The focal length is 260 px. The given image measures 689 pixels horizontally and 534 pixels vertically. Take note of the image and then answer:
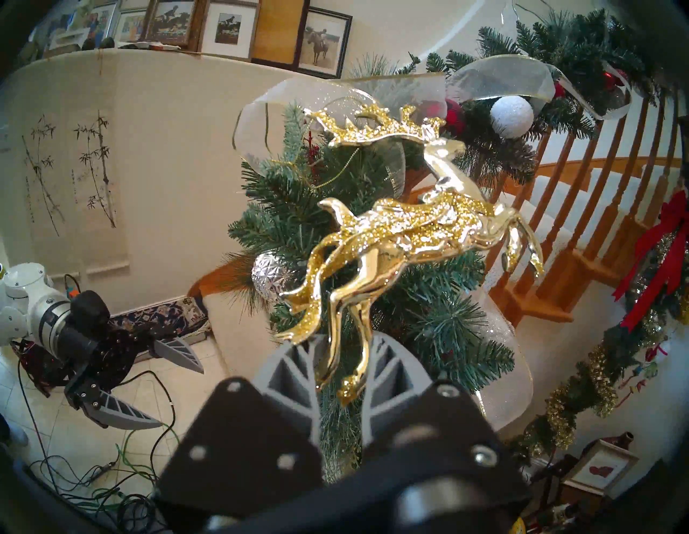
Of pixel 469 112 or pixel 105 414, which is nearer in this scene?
pixel 105 414

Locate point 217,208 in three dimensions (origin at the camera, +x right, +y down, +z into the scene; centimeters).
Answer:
(-70.7, -32.4, 147.4)

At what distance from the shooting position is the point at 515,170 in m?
0.447

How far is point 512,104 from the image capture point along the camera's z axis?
1.167ft

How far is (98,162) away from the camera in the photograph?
99.9 cm

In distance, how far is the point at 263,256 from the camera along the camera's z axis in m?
0.319

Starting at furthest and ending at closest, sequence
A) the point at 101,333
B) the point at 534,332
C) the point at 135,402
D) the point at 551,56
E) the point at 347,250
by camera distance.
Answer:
the point at 135,402 → the point at 534,332 → the point at 551,56 → the point at 101,333 → the point at 347,250

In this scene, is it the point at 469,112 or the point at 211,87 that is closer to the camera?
the point at 469,112

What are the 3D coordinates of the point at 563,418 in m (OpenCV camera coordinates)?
(0.807, 0.557, 0.768)

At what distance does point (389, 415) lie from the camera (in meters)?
0.070

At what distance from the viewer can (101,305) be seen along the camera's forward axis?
24.8 centimetres

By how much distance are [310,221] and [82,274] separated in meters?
1.588

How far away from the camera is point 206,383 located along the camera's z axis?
1321 millimetres

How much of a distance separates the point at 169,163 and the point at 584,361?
6.468 feet

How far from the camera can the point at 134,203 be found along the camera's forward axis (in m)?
1.193

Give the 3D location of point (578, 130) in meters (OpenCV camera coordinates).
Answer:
(0.480, -0.270, 0.425)

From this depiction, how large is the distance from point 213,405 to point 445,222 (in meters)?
0.109

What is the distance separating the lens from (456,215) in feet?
0.372

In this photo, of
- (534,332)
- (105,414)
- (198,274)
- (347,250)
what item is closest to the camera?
(347,250)

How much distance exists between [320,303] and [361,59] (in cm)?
180.7

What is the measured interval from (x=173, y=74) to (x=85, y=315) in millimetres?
1307

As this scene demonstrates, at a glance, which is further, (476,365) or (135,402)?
(135,402)

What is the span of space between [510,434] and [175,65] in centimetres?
223.5
